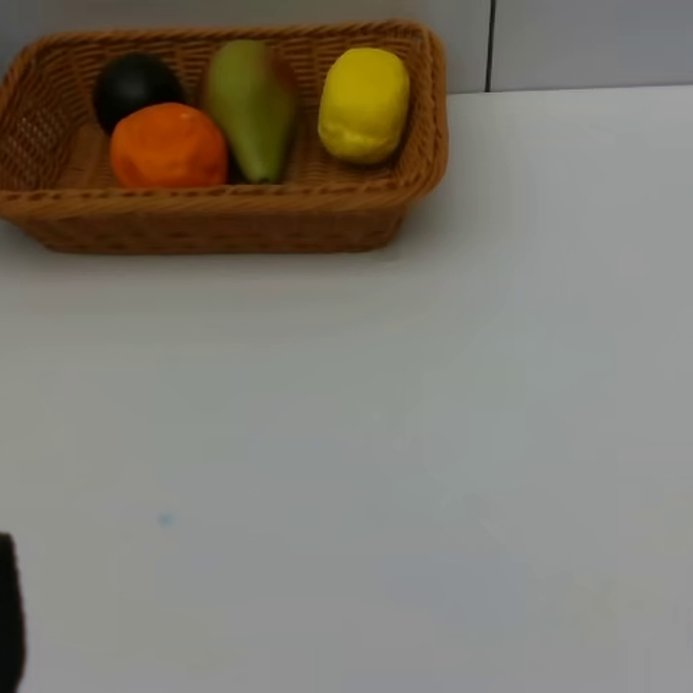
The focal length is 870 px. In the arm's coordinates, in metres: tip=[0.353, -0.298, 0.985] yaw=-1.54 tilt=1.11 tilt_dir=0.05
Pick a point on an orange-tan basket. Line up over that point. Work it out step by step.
Orange-tan basket: at (212, 218)
Where the gripper would land: below the picture
Gap right in the picture: about -0.085 m
Gap up in the picture: about 0.342 m
Picture right, in the arm's axes = (cos(yaw), sin(yaw)) = (cos(-1.54), sin(-1.54)) = (0.031, -1.000)
Picture up, in the arm's axes = (-sin(yaw), cos(yaw)) = (1.000, 0.031)
Move = gap right * picture right + gap up * picture up = -0.085 * (0.031, -1.000) + 0.342 * (1.000, 0.031) = (0.339, 0.096) m
Target = tip + move = (0.353, -0.298) + (0.339, 0.096) = (0.692, -0.202) m
Distance to move = sqrt(0.339^2 + 0.096^2) = 0.352 m
Already lined up (within 0.02 m)? 0.352 >= 0.02, so no
